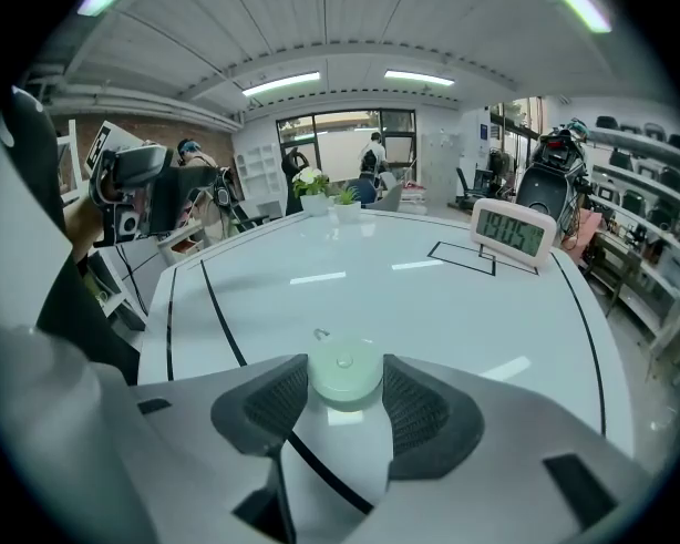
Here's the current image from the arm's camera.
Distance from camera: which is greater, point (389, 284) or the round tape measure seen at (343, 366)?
Point (389, 284).

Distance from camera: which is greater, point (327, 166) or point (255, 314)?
Point (327, 166).

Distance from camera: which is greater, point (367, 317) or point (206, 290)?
Point (206, 290).

